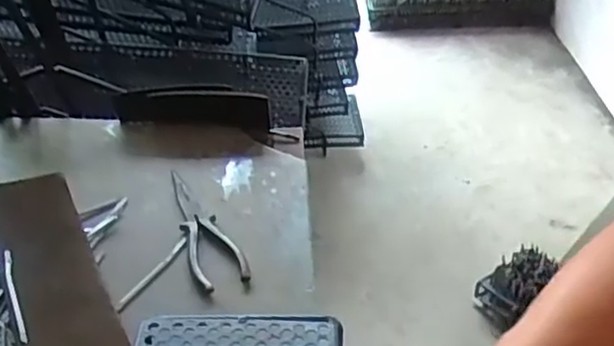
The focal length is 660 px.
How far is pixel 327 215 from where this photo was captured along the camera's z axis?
1.423m

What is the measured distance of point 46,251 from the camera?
59.7cm

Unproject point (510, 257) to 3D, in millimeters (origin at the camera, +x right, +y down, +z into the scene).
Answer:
(377, 156, 1211)

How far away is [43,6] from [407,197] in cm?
86.8

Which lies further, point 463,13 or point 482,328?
point 463,13

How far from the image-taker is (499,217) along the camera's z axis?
145.7 centimetres

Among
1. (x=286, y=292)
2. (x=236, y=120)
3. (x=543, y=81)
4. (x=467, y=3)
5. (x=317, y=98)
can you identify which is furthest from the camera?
(x=467, y=3)

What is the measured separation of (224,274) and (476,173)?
1.080 meters

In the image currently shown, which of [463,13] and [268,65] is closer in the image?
[268,65]

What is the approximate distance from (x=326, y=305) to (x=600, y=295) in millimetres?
947

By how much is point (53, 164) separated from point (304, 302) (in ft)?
1.160

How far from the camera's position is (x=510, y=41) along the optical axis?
2083mm

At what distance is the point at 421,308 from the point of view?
4.167ft

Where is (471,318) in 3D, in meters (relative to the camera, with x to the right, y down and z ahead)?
(0.315, 0.278, 1.252)

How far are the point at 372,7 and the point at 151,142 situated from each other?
60.80 inches

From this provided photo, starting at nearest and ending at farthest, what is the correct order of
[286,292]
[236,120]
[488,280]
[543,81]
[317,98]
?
1. [286,292]
2. [236,120]
3. [488,280]
4. [317,98]
5. [543,81]

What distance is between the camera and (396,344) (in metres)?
1.195

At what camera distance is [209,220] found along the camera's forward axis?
671mm

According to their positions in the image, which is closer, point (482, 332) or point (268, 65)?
point (268, 65)

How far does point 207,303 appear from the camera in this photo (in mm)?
598

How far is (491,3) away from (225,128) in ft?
5.253

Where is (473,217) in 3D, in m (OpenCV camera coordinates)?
(0.372, 0.100, 1.465)

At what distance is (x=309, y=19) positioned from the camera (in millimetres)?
1320
